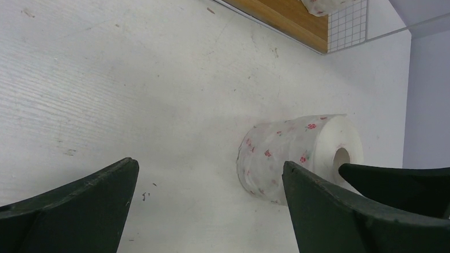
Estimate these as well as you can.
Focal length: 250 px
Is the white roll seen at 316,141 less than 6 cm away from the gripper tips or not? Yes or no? No.
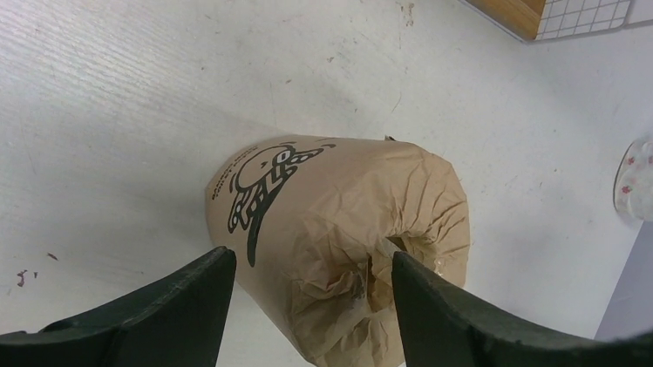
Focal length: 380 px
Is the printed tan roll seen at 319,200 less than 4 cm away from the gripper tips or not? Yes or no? Yes.
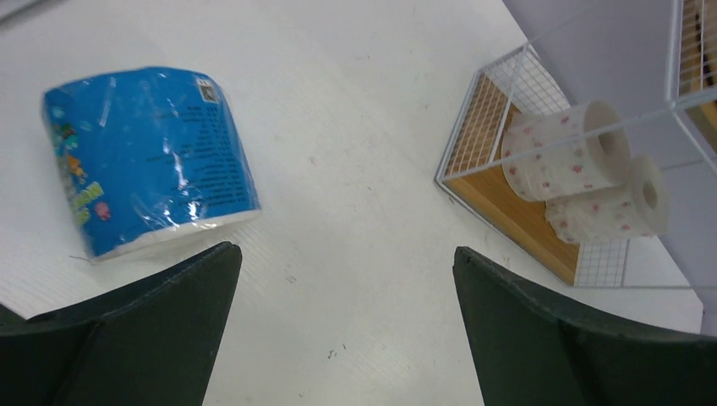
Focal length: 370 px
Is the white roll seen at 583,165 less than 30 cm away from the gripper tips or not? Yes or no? No.
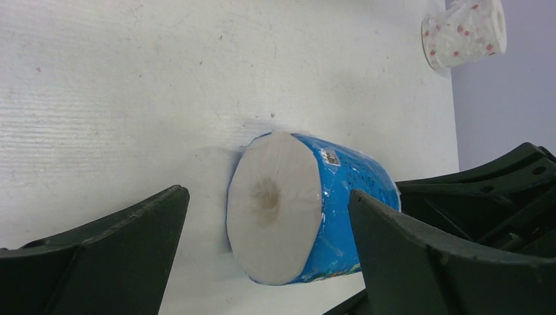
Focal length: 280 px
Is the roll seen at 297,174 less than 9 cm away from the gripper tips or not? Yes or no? Yes.
